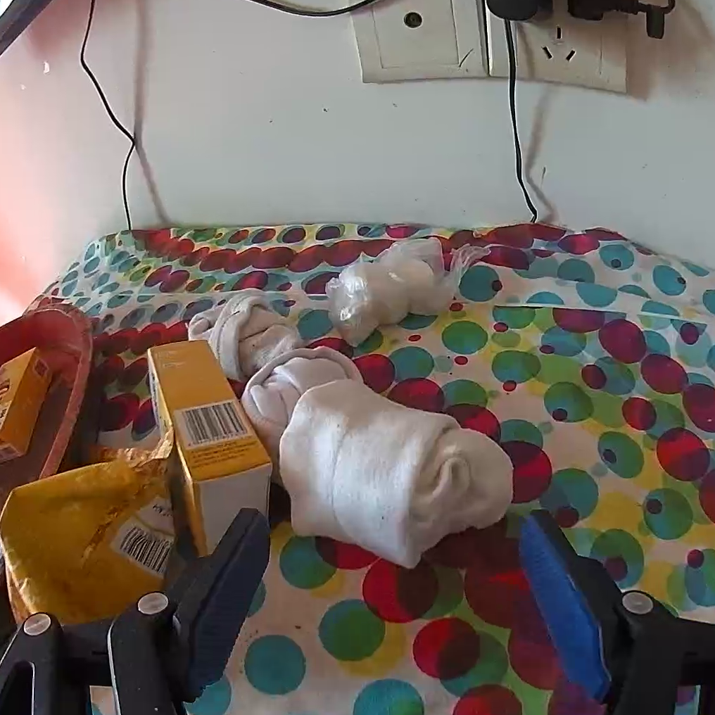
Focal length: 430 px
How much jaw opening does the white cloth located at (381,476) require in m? 0.048 metres
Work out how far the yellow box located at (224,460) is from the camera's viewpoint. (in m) 0.138 metres
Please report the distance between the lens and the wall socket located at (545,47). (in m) 0.175 metres
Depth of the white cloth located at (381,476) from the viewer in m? 0.127 metres
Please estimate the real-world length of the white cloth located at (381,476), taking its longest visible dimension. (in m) 0.079 metres
